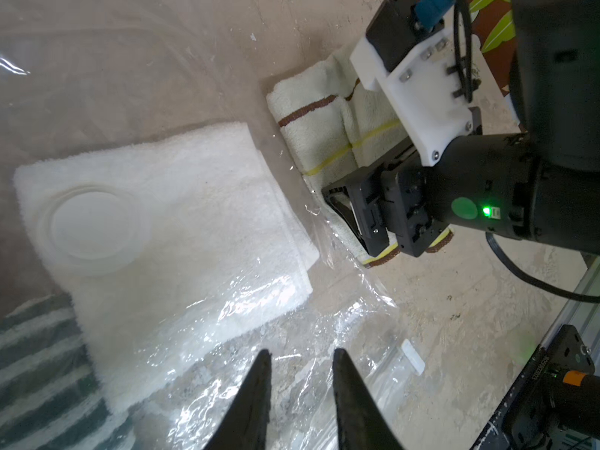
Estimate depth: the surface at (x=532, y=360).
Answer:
About 33.2 cm.
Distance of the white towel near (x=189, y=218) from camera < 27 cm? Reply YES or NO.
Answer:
YES.
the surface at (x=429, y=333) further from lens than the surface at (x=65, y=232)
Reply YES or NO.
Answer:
YES.
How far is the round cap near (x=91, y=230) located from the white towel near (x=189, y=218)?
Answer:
About 4.4 cm.
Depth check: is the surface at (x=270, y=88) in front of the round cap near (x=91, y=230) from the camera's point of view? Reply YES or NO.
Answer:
NO.
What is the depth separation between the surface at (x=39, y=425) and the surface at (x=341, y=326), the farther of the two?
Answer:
About 12.8 cm.
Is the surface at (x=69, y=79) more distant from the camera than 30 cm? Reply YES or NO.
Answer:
NO.
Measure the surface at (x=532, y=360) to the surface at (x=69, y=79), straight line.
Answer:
About 58.0 cm.
